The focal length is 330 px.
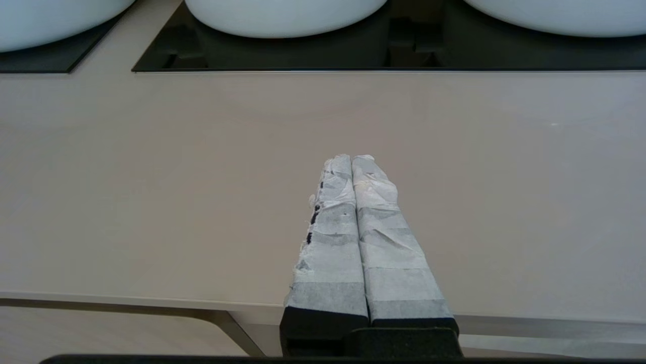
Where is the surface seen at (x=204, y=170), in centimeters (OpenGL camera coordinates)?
(-11.1, 1.6, -30.3)

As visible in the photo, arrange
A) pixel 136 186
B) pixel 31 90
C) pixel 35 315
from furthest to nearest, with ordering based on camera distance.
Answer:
1. pixel 31 90
2. pixel 136 186
3. pixel 35 315

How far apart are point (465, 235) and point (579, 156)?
0.14 metres

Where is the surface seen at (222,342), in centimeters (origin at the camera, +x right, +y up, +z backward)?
(-7.6, -11.5, -24.2)

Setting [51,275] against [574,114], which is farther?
[574,114]

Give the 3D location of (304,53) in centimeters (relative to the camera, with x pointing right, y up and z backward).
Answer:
(-2.5, 17.1, -41.7)

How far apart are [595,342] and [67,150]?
47.2 centimetres

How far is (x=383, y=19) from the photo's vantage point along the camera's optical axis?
46.2cm

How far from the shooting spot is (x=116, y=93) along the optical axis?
0.39 m

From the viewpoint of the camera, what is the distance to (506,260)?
0.769 feet

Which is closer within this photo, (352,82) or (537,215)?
(537,215)

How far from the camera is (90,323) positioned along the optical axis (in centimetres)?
23.9

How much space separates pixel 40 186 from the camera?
301mm

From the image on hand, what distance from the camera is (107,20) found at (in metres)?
0.50

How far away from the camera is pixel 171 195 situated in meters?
0.29

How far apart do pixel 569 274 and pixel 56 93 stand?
552mm

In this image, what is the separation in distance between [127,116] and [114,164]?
0.239 feet

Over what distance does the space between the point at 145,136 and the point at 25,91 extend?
0.670 ft

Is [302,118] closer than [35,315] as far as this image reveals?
No

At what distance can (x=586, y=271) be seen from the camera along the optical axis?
0.23 m

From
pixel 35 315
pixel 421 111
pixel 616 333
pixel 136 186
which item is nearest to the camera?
pixel 616 333

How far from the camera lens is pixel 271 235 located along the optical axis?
0.839 feet

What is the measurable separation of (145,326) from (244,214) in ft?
0.35
